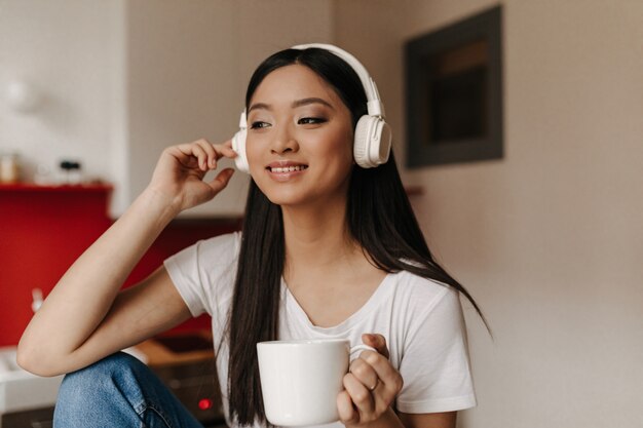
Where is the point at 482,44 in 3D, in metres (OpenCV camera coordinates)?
(0.75, -0.80, 2.85)

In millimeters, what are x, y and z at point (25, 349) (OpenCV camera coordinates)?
(-552, 253, 1131)

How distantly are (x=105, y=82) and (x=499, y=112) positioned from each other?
1.63 metres

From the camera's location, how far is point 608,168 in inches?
82.6

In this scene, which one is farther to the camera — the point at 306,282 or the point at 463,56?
the point at 463,56

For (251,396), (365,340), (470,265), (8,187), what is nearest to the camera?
(365,340)

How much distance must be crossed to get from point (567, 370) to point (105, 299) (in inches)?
70.2

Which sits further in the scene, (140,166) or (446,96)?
(446,96)

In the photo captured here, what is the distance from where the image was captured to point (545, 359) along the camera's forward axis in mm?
2342

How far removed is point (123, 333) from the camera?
117cm

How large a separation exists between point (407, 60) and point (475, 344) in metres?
1.44

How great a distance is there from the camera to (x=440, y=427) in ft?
3.52

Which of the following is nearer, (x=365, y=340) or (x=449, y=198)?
(x=365, y=340)

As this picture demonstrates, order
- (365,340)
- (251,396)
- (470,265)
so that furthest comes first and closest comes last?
(470,265), (251,396), (365,340)

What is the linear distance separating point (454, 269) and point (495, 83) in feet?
2.77

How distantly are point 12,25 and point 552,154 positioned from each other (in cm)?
211

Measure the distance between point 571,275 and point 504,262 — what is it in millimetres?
334

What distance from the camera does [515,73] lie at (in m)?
2.45

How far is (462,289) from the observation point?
1.16m

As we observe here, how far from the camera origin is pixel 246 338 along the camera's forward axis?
1.22 m

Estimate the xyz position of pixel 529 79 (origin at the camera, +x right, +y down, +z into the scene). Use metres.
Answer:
(0.82, -0.53, 2.39)

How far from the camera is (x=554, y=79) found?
7.52ft

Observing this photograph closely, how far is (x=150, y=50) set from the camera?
2.20 metres
